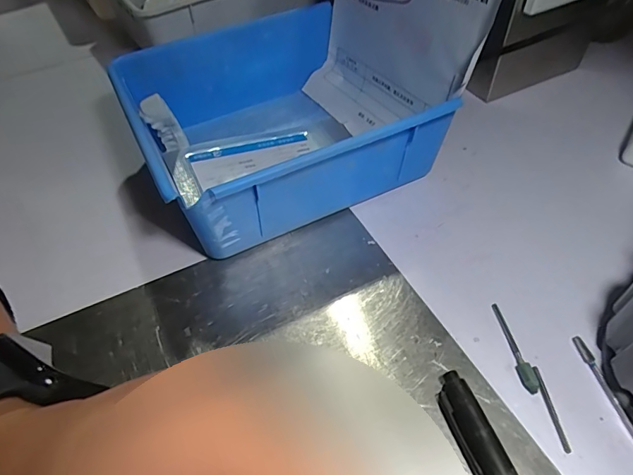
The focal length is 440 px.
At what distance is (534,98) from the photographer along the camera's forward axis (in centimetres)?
34.4

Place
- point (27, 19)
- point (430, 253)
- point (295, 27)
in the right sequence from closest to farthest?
point (430, 253)
point (295, 27)
point (27, 19)

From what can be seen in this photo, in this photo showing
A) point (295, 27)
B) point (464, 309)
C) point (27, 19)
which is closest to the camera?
point (464, 309)

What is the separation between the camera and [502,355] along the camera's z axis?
21.4cm

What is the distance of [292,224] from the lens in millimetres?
258

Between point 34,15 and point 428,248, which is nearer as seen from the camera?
point 428,248

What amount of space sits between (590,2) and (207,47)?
0.876 feet

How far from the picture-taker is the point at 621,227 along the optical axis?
0.872ft

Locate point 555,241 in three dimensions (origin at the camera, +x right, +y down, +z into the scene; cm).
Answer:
(14.0, 0.3, 26.1)

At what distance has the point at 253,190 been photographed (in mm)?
214

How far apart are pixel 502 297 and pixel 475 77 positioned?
18.0cm

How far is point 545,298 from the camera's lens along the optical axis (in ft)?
0.771

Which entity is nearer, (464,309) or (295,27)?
(464,309)

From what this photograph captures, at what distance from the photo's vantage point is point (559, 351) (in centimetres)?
21.4

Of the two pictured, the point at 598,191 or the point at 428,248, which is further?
the point at 598,191

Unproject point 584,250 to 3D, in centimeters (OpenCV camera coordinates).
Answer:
(15.4, 0.7, 25.5)

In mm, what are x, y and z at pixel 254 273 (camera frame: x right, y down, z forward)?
(-35, 20, 247)

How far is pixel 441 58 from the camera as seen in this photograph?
0.838 feet

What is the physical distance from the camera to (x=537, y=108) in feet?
1.109

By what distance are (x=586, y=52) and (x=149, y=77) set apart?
0.354m

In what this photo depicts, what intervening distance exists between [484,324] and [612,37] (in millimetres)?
329

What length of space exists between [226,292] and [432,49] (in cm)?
18.5

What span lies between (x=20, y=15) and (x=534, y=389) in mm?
566
